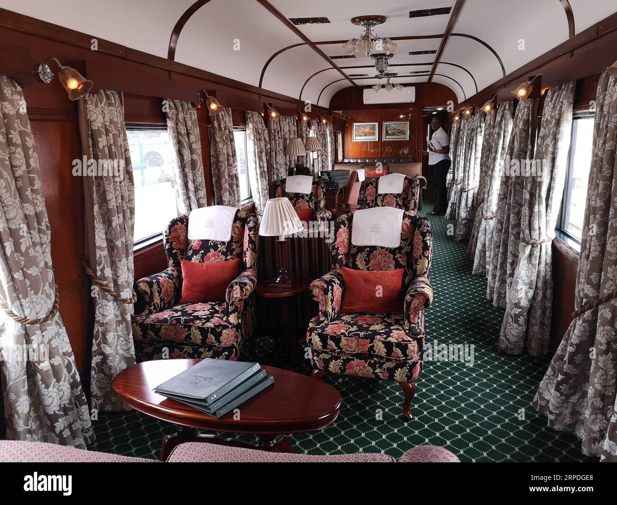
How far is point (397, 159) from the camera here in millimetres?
13594

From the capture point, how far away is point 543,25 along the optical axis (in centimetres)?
403

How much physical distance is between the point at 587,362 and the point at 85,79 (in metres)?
3.32

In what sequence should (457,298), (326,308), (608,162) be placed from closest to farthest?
(608,162) → (326,308) → (457,298)

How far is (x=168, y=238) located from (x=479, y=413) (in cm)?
276

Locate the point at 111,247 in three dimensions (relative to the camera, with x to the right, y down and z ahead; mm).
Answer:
(-1360, -33, 3182)

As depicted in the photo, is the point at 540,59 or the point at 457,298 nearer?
the point at 540,59

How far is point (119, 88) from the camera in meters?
3.38

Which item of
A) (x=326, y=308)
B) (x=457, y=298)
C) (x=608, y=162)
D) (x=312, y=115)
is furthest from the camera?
(x=312, y=115)

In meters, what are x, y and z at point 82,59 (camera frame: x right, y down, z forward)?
(-1.47, -1.25, 3.00)

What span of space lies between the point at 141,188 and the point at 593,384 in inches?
155

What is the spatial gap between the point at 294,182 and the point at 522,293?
13.6 ft

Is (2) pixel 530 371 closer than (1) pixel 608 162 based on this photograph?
No

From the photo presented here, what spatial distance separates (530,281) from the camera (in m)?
3.77

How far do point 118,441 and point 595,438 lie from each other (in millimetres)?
2764

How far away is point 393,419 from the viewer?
3016mm

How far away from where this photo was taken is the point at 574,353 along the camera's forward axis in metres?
2.73

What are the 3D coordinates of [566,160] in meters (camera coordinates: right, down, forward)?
(2.03, -0.72, 3.63)

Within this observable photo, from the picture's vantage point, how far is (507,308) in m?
3.88

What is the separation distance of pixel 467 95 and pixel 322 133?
3446mm

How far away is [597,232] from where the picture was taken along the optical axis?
8.30 ft

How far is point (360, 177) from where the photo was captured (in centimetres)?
995

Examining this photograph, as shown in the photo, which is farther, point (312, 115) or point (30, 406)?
point (312, 115)
